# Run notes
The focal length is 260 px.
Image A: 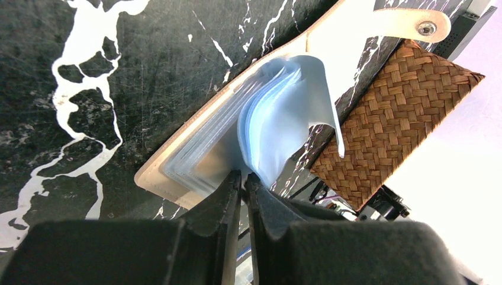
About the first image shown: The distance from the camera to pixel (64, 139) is 77 millimeters.
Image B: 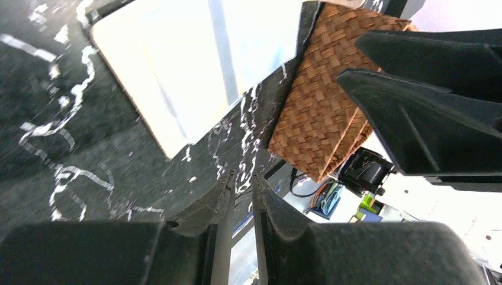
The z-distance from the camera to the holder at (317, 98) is 274 millimeters.
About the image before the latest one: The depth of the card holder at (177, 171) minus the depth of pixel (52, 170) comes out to 42 millimeters.
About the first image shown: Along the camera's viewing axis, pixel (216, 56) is 99 millimeters out.
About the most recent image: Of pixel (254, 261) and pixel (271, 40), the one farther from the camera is pixel (254, 261).
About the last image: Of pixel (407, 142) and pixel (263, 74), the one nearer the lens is pixel (407, 142).
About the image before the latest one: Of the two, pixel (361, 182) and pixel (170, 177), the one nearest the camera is pixel (170, 177).
